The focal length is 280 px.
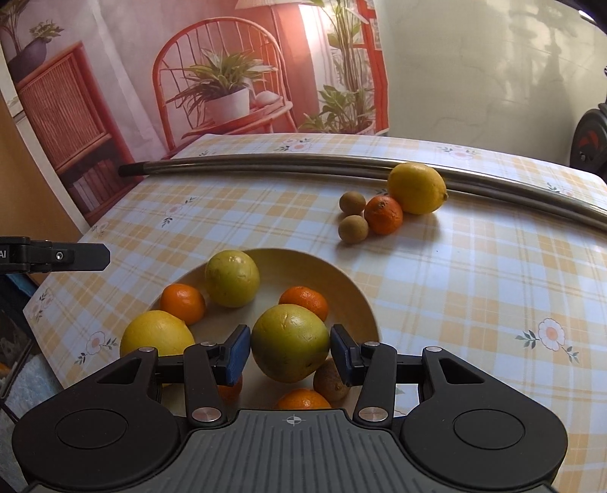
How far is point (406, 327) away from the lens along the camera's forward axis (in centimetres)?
19.9

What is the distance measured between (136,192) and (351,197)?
1.392 feet

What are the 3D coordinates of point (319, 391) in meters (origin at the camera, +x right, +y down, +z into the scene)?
(0.017, 0.076, 0.160)

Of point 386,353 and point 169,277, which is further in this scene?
point 169,277

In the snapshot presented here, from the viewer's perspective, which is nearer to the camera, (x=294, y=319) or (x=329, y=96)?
(x=294, y=319)

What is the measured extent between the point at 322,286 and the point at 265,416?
0.565 feet

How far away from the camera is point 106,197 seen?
645 mm

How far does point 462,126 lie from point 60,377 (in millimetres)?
1590

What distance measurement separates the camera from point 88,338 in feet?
0.84

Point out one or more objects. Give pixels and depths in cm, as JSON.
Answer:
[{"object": "lemon", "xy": [157, 335], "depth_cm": 17.8}, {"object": "cream bowl", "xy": [353, 296], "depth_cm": 20.0}, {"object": "yellow-green fruit", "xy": [290, 343], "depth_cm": 12.7}, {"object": "tangerine", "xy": [382, 214], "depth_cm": 25.1}, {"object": "brown kiwi", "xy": [331, 382], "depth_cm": 15.8}, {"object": "long metal pole", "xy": [303, 163], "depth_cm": 36.5}]

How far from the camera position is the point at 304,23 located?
0.67 metres

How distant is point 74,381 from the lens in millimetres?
216

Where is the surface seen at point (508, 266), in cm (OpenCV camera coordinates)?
(20.3, 0.1, 20.7)

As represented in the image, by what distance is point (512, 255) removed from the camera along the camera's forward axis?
0.21 m

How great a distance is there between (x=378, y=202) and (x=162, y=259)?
25.2 cm

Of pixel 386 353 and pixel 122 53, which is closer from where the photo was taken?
pixel 386 353

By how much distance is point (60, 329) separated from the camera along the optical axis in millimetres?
273

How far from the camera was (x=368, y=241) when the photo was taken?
0.881ft
